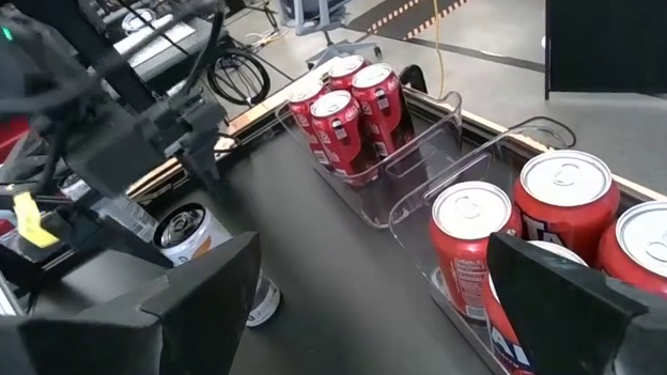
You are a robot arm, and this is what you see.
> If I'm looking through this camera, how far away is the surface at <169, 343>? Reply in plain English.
Estimated at 2.4 inches.
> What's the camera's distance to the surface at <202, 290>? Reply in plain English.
Close to 2.8 inches.
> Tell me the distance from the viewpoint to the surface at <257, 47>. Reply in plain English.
Looks like 149.3 inches.
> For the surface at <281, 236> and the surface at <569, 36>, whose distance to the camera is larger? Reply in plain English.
the surface at <569, 36>
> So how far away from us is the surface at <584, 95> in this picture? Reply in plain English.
The surface at <584, 95> sits about 64.1 inches away.
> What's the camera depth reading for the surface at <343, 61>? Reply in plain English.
I'd say 20.4 inches.
